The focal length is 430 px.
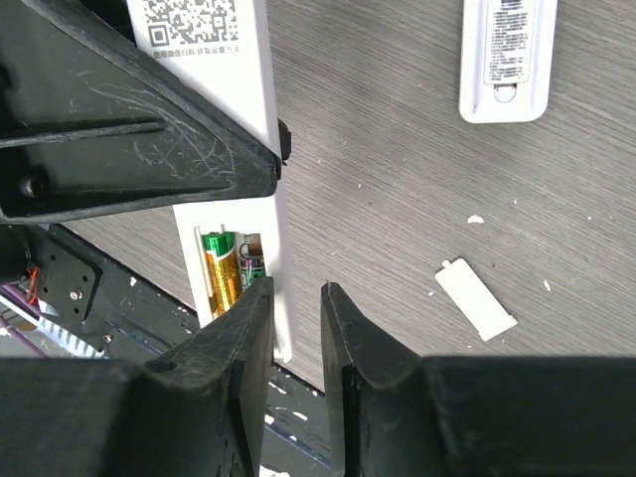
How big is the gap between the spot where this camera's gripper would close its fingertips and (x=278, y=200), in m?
0.031

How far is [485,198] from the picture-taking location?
29.1 centimetres

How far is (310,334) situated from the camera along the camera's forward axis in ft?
1.174

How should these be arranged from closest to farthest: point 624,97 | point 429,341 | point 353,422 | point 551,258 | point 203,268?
point 353,422 < point 203,268 < point 624,97 < point 551,258 < point 429,341

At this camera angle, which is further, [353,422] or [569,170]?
[569,170]

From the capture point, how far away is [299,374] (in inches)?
14.63

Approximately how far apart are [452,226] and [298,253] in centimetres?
11.8

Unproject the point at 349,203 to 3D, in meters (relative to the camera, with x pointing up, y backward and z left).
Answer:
(0.026, -0.318, -0.023)

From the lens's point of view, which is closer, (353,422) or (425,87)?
(353,422)

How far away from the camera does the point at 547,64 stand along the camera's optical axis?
247 millimetres

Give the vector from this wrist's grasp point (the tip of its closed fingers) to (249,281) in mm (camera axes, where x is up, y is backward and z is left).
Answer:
(2, -3, 16)

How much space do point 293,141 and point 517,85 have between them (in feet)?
0.491

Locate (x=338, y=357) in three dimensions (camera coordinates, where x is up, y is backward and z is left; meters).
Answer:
(-0.025, -0.090, -0.004)

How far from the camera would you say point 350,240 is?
326 mm

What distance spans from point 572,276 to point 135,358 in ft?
1.257

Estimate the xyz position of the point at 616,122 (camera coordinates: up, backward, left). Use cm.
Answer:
(6.9, -25.9, -17.7)

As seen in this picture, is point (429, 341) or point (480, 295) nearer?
point (480, 295)

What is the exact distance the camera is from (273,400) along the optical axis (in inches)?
15.22

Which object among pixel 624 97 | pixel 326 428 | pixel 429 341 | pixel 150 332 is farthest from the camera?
pixel 150 332

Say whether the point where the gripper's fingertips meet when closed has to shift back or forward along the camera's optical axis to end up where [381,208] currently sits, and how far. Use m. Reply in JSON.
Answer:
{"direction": "forward", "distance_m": 0.163}

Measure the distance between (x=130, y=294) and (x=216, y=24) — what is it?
34.1cm

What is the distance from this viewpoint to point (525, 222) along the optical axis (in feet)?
0.945

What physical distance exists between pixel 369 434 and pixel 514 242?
26.9 centimetres

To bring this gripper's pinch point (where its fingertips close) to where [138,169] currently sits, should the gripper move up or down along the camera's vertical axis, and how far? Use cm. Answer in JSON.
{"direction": "up", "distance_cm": 3.8}

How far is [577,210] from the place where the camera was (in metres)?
0.277

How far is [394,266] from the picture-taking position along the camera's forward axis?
1.056 ft

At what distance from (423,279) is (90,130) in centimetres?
25.2
